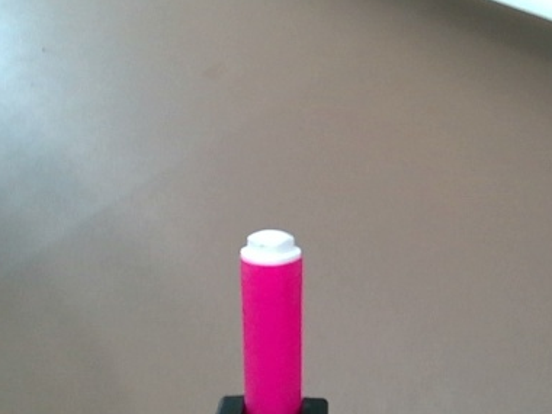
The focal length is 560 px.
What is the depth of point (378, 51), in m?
0.591
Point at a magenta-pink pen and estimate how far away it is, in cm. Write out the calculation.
Position in the image: (270, 376)
Edge pixels: (244, 403), (301, 403)
Apparent size = 301 - 244 = 57 px
Actual size: about 1.4 cm
Depth = focal length * actual size / apparent size = 560 * 1.4 / 57 = 13.8 cm
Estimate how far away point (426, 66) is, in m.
0.562
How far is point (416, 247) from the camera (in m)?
0.419
